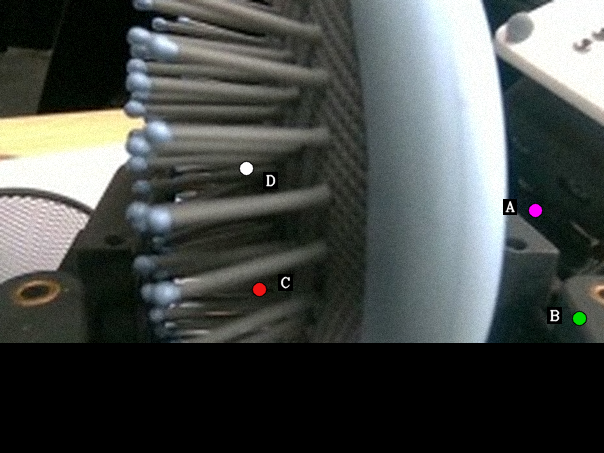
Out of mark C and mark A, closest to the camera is mark C.
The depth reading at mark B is 7 cm.
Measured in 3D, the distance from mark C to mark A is 12 cm.
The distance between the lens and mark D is 8 cm.
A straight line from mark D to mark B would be 5 cm long.
